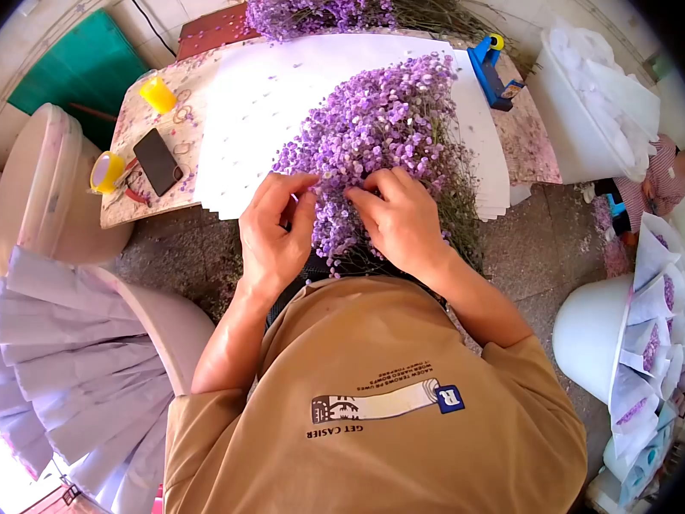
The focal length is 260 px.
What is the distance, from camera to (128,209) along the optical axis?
18.02 inches

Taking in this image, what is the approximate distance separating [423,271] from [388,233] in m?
0.063

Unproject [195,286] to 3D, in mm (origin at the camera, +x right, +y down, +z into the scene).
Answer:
(-671, 131, 1072)

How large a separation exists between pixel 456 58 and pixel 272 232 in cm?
69.4

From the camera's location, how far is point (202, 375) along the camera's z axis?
11.92 inches

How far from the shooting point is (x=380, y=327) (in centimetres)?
30.1

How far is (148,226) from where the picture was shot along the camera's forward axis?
43.02 inches

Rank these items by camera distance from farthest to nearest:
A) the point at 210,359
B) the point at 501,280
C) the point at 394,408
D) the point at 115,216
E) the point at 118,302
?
1. the point at 501,280
2. the point at 118,302
3. the point at 115,216
4. the point at 210,359
5. the point at 394,408

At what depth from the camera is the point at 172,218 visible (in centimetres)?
109.5

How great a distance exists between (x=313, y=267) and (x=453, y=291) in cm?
21.2

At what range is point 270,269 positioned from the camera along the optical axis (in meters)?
0.254

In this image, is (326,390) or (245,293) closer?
(326,390)

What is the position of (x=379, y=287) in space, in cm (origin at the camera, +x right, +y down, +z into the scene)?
(5.2, 4.3, 37.2)

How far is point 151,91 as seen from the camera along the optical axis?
0.400 metres

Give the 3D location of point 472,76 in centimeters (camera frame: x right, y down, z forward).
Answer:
(35.1, -47.9, 51.4)

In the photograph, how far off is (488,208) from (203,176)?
1.977 ft

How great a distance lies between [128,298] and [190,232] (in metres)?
0.702

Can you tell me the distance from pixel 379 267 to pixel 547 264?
136.8cm

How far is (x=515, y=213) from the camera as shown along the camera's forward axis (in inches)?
44.77

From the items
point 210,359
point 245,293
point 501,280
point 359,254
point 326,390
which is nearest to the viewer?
point 326,390

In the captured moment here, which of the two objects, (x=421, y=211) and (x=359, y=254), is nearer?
(x=421, y=211)

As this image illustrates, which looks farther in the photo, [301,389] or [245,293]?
[245,293]

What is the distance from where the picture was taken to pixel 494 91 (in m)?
0.485
